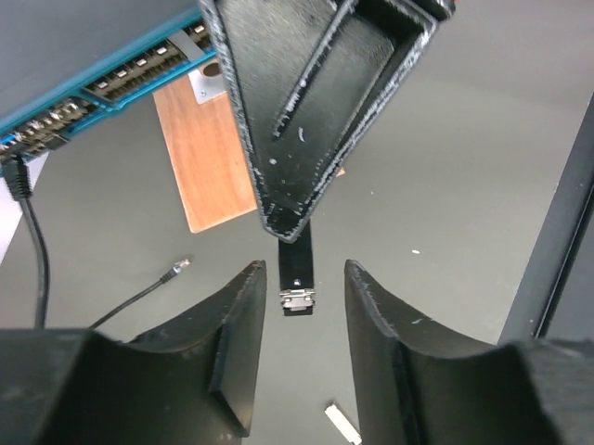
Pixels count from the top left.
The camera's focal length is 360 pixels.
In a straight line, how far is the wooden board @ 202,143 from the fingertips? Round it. Something like 0.41 metres.
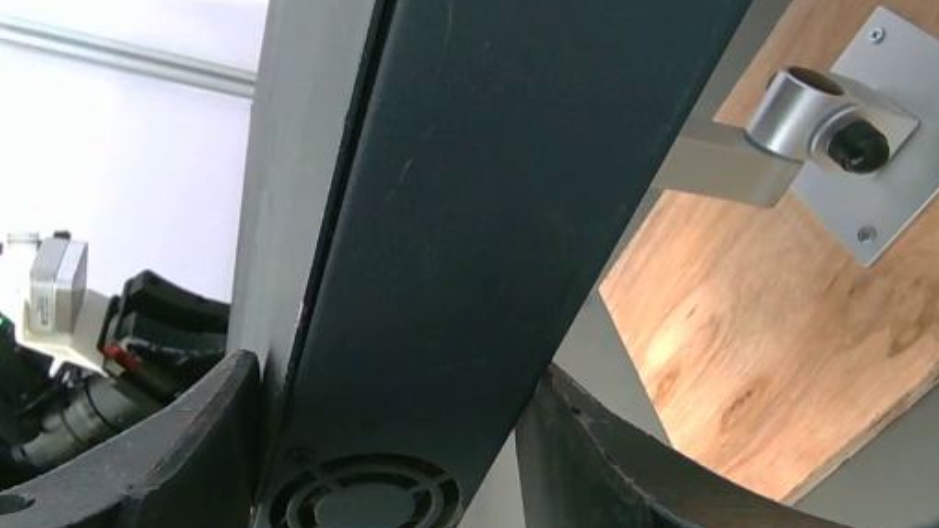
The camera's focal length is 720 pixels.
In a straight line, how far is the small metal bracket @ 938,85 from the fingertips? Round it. Something like 0.33 metres.
